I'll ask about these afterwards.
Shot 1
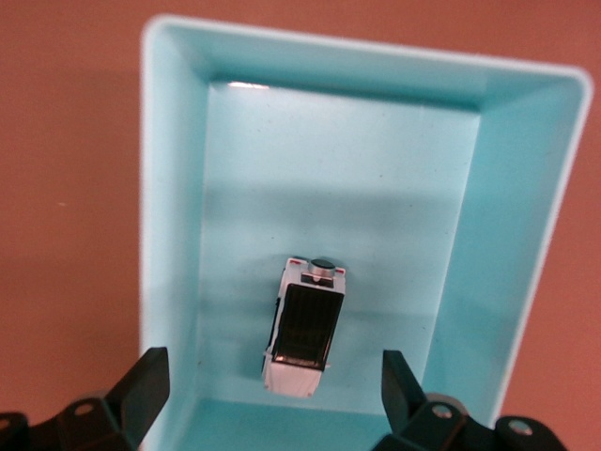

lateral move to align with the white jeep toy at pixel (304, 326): right: 0.013m
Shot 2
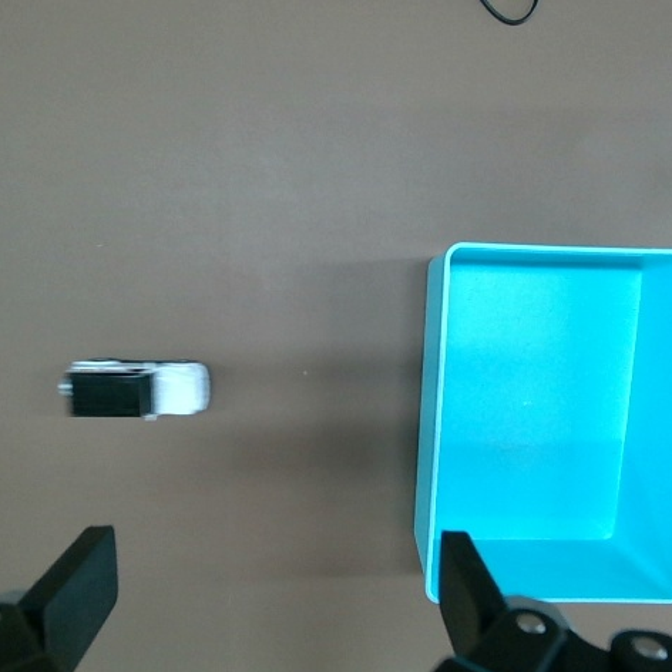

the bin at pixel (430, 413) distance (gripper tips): 0.353m
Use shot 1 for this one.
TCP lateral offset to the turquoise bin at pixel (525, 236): right: 0.152m
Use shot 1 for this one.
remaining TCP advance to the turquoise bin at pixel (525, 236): 0.069m
